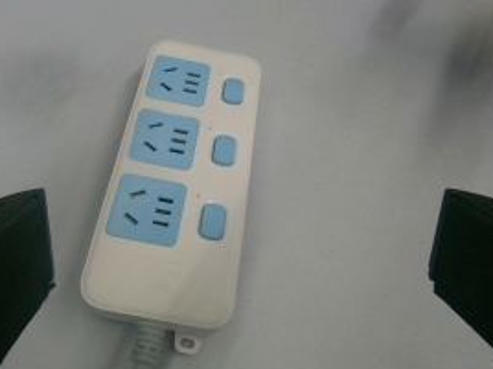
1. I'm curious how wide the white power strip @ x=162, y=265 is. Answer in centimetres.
6.9 cm
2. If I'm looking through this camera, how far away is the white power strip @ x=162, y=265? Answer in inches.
7.4 in
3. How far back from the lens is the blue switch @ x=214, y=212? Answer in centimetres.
20.1 cm
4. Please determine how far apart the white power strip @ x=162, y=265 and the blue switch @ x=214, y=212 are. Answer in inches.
1.5 in
